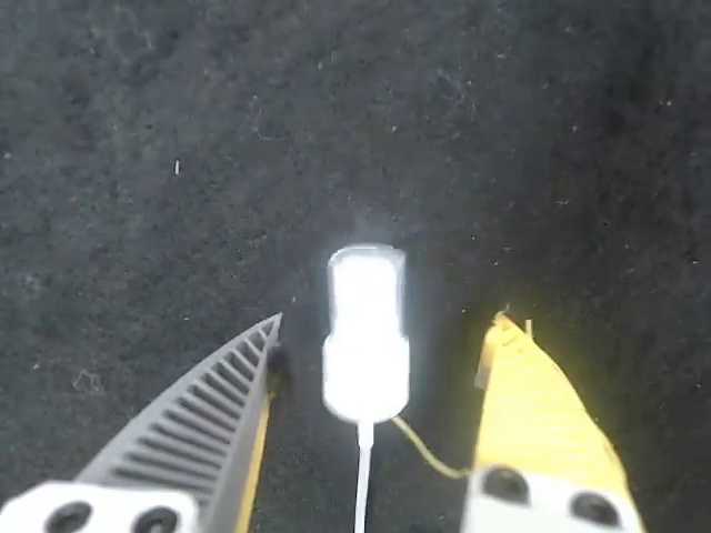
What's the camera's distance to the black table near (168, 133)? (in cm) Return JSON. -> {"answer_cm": 12.3}
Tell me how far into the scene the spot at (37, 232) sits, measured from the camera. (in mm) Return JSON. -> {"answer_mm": 132}
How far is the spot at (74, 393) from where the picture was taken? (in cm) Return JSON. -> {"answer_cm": 14.7}
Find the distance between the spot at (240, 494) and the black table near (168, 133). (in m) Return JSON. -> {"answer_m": 0.083}
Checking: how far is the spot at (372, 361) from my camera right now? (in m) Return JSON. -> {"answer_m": 0.120}
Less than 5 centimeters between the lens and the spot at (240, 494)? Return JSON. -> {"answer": false}
